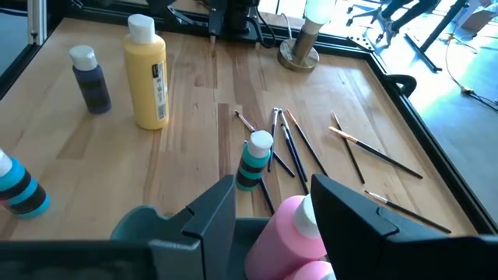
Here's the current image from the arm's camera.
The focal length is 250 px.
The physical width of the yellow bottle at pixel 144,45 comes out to 0.048 m.
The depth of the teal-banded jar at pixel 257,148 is 0.288 m.
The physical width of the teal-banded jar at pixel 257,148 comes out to 0.031 m.
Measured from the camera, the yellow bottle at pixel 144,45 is 0.289 m away.
